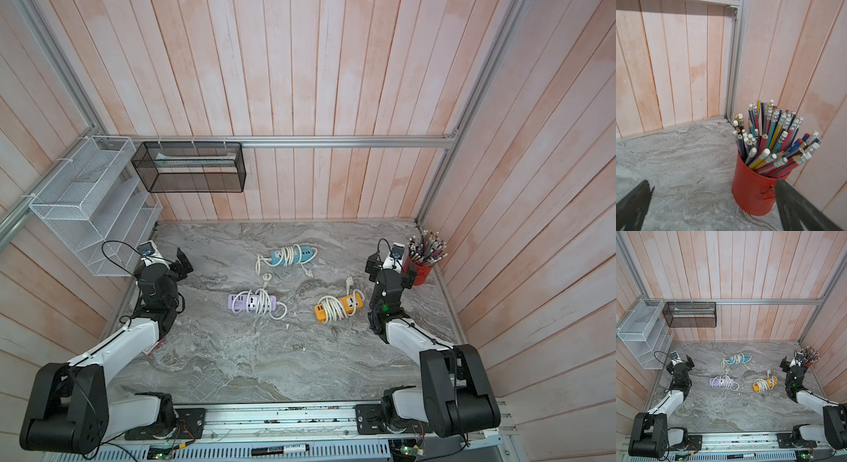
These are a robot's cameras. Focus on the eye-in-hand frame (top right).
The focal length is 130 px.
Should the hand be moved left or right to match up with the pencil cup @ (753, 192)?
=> right
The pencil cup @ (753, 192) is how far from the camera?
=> roughly 22.7 centimeters
